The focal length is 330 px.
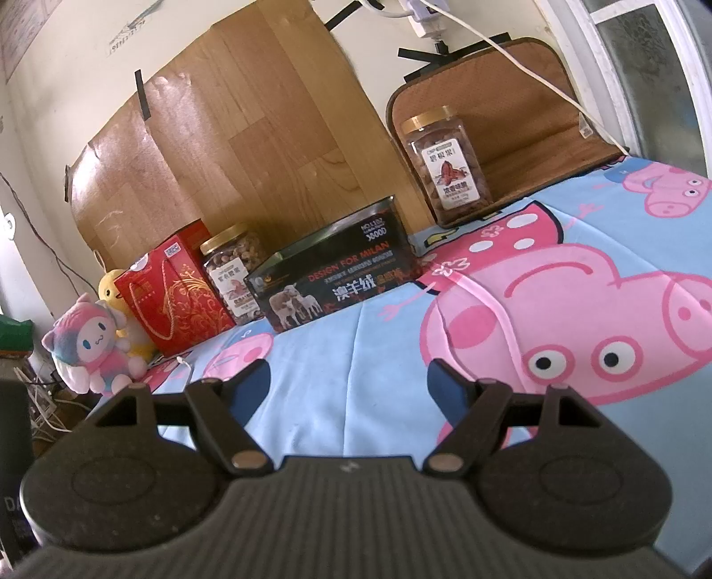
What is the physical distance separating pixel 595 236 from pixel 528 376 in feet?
0.539

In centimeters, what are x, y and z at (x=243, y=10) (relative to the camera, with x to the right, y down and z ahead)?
(-19.5, -50.8, 42.9)

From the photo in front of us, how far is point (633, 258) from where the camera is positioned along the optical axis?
0.183m

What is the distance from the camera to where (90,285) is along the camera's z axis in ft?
2.334

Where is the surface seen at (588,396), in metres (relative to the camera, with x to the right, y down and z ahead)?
(0.124, 0.057, 0.132)

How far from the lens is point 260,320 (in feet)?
1.626

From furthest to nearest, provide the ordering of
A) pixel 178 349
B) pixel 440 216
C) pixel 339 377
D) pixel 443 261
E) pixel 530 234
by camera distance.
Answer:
1. pixel 178 349
2. pixel 440 216
3. pixel 443 261
4. pixel 530 234
5. pixel 339 377

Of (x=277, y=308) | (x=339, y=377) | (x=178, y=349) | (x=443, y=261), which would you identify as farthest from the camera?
(x=178, y=349)

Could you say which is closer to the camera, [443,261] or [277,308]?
[443,261]

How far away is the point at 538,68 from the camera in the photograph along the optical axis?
1.386 ft

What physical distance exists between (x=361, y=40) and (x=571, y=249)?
47.8cm

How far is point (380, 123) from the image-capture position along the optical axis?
51.7cm

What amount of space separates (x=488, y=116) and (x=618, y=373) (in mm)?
487

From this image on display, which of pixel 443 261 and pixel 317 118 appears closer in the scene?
pixel 443 261

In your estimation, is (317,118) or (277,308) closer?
(277,308)

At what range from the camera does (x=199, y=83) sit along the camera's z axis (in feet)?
1.618

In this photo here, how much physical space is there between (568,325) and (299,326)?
0.970 ft

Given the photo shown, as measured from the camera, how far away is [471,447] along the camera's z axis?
6.1cm

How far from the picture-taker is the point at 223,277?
19.60 inches

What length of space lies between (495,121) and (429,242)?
265mm

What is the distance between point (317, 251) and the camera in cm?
35.6

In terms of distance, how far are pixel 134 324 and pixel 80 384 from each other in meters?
0.184

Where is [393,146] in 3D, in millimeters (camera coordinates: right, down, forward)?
(76, -241, 532)
